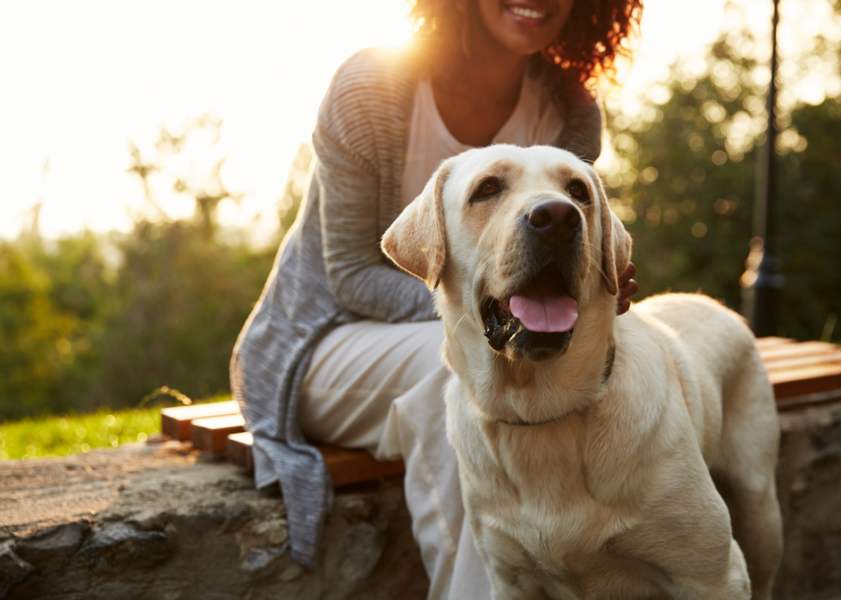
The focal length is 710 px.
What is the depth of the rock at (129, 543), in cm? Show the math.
Edges: (74, 555), (174, 544)
Physical span ≈ 32.1 cm
Span in the image = √((174 - 74)² + (555 - 544)²) = 101 px
Depth = focal length · physical span / span in the image = 710 · 32.1 / 101 = 225.7 cm
